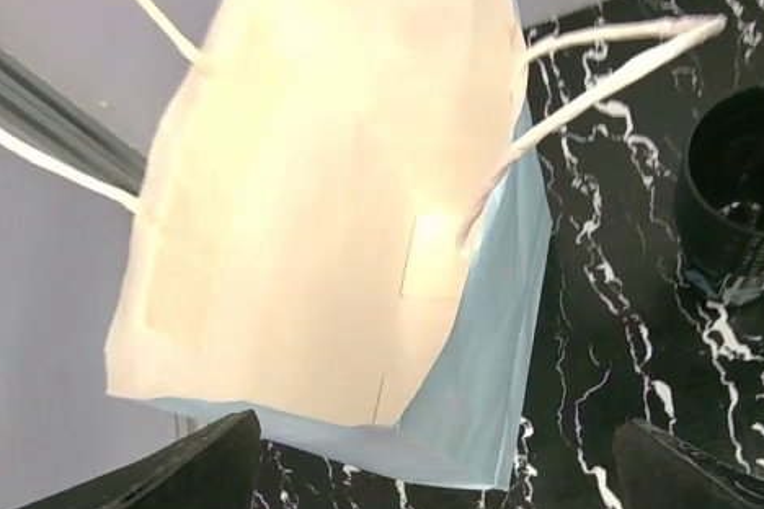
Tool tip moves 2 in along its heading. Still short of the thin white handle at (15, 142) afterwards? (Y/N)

Y

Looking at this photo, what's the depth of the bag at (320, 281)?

The camera is 15.5 in from the bag at (320, 281).

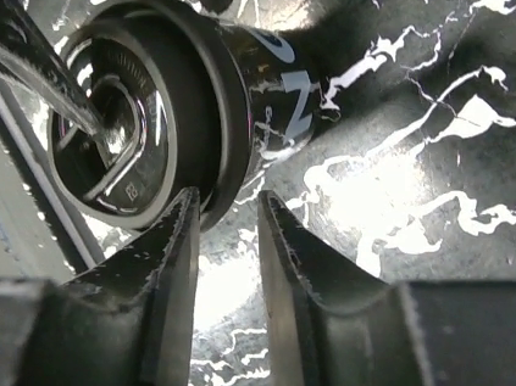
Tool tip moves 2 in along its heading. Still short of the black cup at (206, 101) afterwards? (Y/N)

N

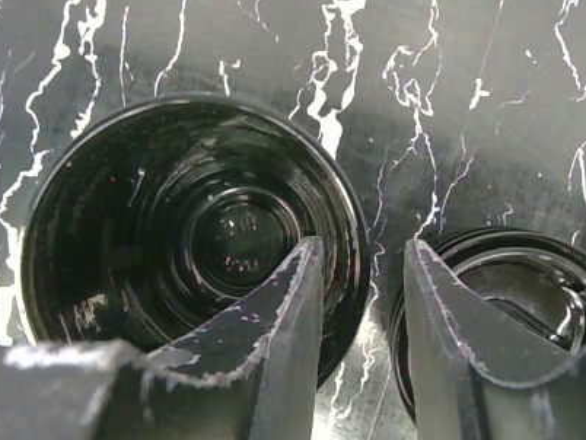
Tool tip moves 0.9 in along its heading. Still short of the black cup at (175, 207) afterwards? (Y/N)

Y

